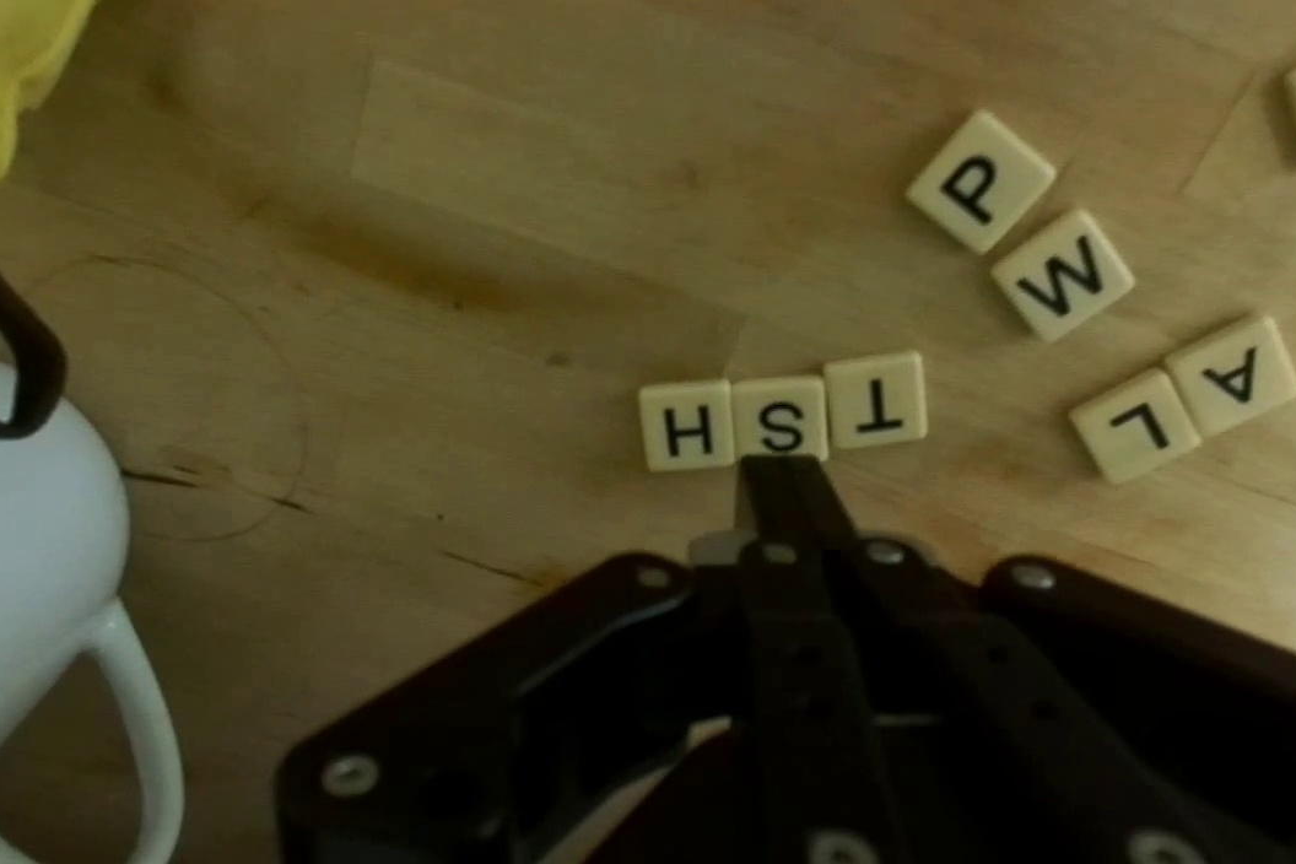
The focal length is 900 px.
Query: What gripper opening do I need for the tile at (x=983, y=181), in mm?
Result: approximately 19 mm
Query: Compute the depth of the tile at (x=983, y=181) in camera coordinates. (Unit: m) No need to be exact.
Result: approximately 0.16 m
